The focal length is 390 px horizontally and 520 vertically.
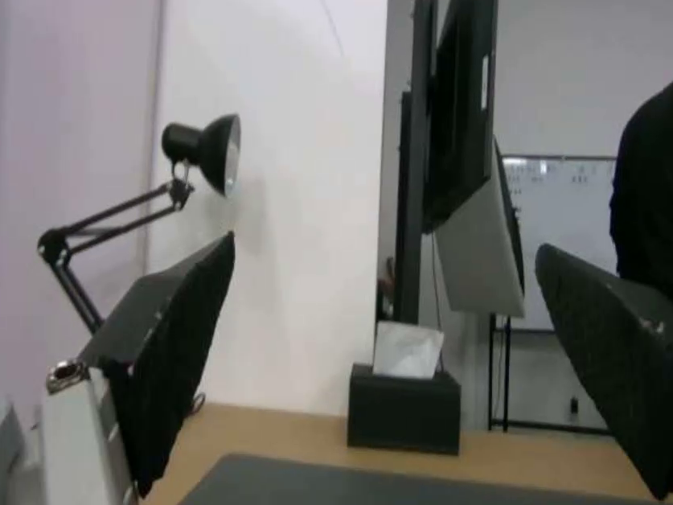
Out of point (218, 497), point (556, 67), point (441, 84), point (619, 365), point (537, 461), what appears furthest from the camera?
point (556, 67)

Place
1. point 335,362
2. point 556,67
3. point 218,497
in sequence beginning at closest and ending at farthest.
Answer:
point 218,497, point 335,362, point 556,67

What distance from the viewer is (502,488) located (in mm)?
560

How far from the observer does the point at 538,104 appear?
8.772 feet

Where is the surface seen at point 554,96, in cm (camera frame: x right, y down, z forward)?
(152.6, -82.2, 266.4)

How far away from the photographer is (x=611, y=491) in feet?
1.82

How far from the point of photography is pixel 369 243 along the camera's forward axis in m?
0.86

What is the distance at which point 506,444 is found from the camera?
0.72 meters

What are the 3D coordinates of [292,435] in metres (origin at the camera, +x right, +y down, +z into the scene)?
(-0.080, 0.251, 0.715)

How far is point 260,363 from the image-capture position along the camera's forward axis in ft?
2.82

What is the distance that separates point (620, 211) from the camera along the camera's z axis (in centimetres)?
117.3

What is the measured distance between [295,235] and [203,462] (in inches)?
15.94

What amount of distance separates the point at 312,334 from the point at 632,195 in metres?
1.00

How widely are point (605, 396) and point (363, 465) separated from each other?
22.16 inches

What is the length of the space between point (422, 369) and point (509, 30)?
8.752 feet

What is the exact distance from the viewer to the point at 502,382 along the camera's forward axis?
2579 mm

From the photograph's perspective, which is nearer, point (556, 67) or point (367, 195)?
point (367, 195)

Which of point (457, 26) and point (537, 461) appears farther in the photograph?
point (457, 26)

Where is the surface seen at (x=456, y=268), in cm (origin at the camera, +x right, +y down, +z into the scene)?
(61.2, 5.9, 196.7)

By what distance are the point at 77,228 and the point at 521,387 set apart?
8.733ft

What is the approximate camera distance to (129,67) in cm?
92.3

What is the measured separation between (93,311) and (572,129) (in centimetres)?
289.8

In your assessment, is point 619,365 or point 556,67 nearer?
point 619,365
